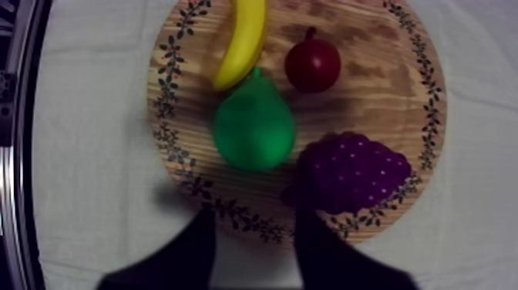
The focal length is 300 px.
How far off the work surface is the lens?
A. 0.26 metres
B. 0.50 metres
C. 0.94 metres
A.

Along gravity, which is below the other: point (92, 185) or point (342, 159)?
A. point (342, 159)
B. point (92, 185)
B.

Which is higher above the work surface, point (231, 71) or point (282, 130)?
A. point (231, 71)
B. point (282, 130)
B.

